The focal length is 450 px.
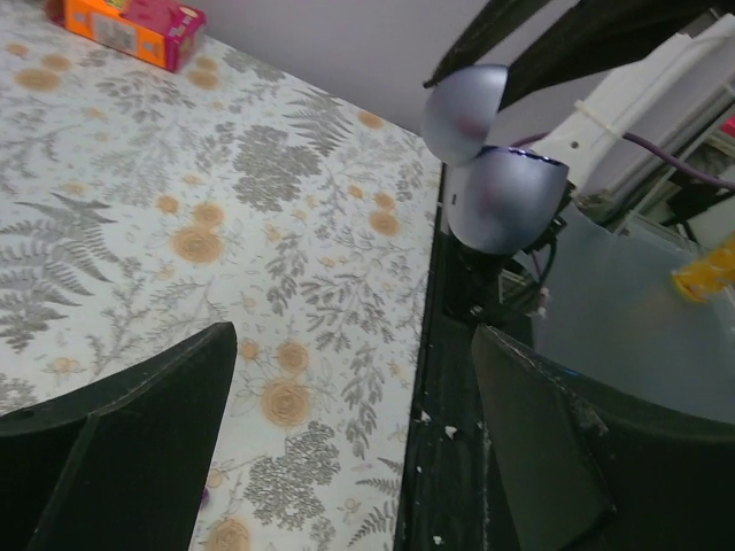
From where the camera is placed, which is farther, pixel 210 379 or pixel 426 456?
pixel 426 456

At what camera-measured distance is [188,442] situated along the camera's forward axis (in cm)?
11.0

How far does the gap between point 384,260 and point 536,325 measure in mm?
203

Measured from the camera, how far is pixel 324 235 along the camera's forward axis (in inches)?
19.43

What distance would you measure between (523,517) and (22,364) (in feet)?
1.109

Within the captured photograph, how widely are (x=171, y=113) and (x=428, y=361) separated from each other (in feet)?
1.325

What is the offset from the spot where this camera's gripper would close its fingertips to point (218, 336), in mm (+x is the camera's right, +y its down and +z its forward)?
(-40, -1, -17)

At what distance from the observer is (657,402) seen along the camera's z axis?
1.760ft

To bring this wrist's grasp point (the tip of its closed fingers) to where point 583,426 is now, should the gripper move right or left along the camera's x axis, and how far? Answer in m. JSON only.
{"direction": "right", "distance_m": 0.041}

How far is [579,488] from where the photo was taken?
79mm

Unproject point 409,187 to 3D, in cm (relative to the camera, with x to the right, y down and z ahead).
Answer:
(6.9, -12.4, 60.8)

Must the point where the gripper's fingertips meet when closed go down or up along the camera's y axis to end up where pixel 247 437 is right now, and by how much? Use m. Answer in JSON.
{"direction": "down", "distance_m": 0.100}

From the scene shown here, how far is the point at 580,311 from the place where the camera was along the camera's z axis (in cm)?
58.9

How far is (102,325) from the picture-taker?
1.131 feet

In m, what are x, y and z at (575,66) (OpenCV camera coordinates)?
(0.073, -0.072, 0.150)

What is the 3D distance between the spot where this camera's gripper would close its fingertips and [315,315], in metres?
0.279

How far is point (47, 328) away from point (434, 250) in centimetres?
39.5

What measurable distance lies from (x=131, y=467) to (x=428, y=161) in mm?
639

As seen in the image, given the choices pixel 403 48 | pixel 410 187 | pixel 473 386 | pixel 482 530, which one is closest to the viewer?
pixel 482 530

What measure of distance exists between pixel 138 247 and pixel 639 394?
1.876 ft

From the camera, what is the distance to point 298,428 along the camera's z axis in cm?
35.3

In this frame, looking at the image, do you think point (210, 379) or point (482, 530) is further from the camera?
point (482, 530)

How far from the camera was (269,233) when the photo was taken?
0.464 metres

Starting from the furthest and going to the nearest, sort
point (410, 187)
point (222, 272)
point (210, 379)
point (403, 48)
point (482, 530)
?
point (403, 48), point (410, 187), point (222, 272), point (482, 530), point (210, 379)

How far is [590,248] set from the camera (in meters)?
0.696

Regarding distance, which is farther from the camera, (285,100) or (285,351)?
(285,100)

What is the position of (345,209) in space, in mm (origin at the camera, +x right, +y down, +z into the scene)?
(-16, -83, 532)
